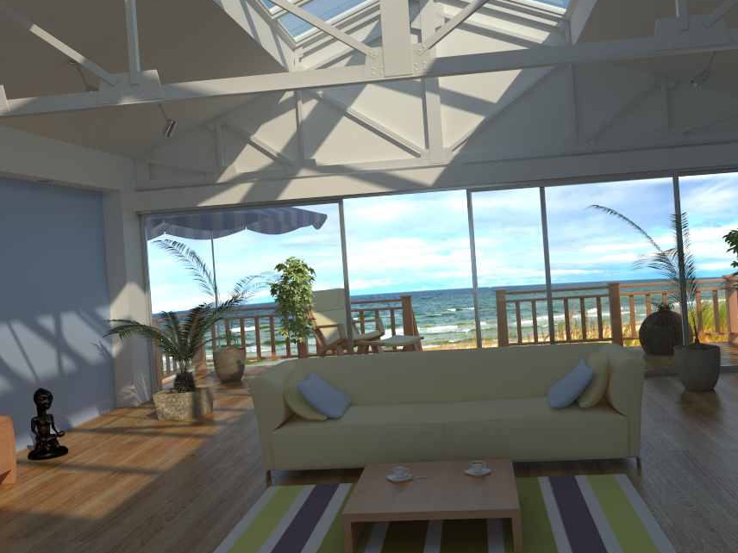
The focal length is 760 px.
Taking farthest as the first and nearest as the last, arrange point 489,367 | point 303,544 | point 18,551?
1. point 489,367
2. point 18,551
3. point 303,544

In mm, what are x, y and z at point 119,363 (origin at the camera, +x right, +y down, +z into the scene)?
(-2534, 878, 7852)

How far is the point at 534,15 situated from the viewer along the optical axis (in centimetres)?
754

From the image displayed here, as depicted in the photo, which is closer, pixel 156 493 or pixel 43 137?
pixel 156 493

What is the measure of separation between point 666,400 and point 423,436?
2680 millimetres

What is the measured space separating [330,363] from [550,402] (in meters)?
1.62

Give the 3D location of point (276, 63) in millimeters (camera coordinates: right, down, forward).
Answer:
(-875, -2017, 7194)

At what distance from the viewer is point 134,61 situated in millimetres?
3945

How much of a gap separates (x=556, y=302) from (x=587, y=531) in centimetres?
420

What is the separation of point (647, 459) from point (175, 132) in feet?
18.1

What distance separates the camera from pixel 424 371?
5324 mm

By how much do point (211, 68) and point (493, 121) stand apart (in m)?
2.82

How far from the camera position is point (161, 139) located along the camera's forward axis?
25.9 ft

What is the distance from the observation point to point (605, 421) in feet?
14.8

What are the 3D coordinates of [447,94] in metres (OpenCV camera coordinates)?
(0.80, -1.85, 7.69)

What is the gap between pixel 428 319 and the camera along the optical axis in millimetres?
14363

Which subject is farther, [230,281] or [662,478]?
[230,281]

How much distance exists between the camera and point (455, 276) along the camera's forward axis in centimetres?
1429

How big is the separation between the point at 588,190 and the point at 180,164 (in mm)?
4195

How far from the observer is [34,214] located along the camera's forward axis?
6602 mm

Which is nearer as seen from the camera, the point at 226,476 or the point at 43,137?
the point at 226,476

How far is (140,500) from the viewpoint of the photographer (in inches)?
183

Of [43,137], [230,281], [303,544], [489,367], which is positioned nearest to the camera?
[303,544]
